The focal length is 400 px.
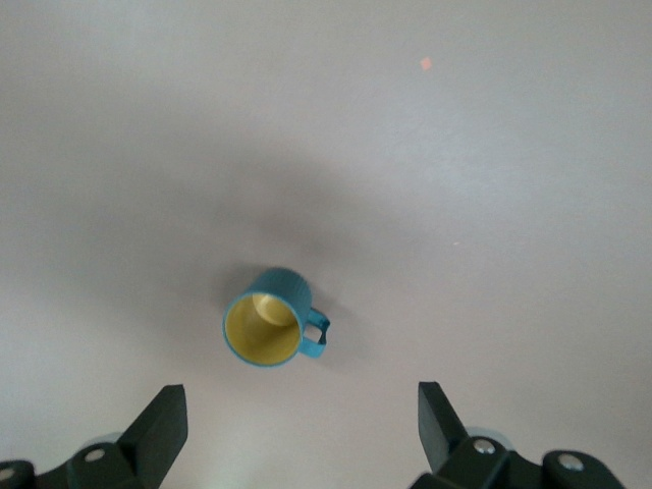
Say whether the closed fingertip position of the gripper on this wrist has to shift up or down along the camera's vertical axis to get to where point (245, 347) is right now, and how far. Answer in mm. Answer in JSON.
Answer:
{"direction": "down", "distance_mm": 47}

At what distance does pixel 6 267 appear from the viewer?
1.677 feet

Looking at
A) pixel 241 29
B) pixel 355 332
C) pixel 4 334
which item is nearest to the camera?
pixel 241 29

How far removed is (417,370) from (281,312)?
7.10 inches

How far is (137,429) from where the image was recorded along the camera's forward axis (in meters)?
0.12

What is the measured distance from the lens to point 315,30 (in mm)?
409

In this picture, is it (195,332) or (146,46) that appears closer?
(146,46)

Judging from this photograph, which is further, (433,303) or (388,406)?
(388,406)

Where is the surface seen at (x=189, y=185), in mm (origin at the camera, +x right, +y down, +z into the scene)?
(-162, -71, 461)

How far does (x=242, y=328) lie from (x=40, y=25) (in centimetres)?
40.7

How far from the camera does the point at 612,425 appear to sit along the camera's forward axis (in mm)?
469

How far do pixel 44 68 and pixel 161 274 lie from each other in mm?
270

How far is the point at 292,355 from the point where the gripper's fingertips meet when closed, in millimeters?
237

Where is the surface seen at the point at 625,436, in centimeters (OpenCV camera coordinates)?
(35.7, 22.9, 47.1)

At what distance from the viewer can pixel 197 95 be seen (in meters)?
0.44

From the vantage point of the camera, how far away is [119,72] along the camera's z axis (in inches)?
17.33

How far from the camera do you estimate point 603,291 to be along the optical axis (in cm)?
43.6

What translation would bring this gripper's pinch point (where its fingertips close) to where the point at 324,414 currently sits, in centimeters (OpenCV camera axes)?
(0.5, 15.8, 34.6)

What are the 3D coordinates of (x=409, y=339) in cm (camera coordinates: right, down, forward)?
(9.7, 11.3, 47.4)

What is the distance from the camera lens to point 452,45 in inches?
15.66

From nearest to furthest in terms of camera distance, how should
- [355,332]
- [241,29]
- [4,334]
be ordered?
[241,29] → [355,332] → [4,334]

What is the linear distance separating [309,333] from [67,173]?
35.2cm

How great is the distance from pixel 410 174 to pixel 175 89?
0.910 ft

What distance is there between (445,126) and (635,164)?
0.20m

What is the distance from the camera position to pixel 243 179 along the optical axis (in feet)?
1.48

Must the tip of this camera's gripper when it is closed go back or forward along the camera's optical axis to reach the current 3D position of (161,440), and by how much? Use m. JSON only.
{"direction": "back", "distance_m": 0.037}

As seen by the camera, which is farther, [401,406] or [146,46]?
[401,406]
